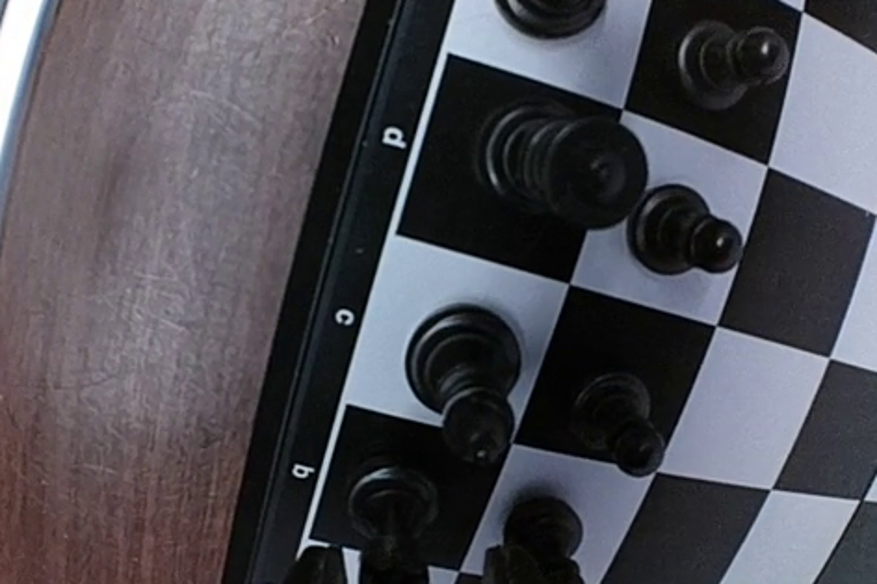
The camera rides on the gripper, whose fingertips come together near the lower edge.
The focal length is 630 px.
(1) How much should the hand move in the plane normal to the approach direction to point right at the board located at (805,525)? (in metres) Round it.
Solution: right: 0.09 m; down: 0.02 m
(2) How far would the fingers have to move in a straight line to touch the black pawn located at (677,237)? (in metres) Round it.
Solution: roughly 0.07 m
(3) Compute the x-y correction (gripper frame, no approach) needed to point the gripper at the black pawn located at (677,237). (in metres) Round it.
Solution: right: 0.04 m; up: 0.05 m
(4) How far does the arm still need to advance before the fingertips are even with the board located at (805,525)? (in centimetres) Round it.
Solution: roughly 2 cm
